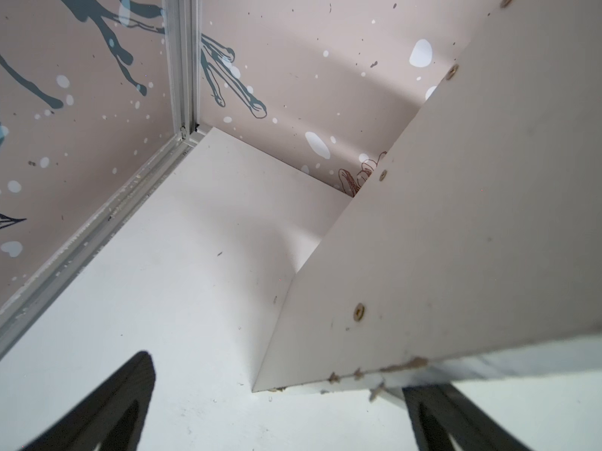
is the camera less than 0.16 m away from the spot at pixel (40, 184)
True or false?
Answer:
false
If you measured straight from the spot at pixel (40, 184) to the spot at pixel (149, 435) with a ruler, what would you get in meters? Use a full sentence.
Answer:
A straight line from the spot at pixel (40, 184) to the spot at pixel (149, 435) would be 0.293 m long.
Estimate how far the spot at pixel (164, 50) lies from the spot at pixel (51, 347) in the physical scene. Measure in meters. Use a full sentence.
Answer:
As the crow flies, the spot at pixel (51, 347) to the spot at pixel (164, 50) is 0.415 m.
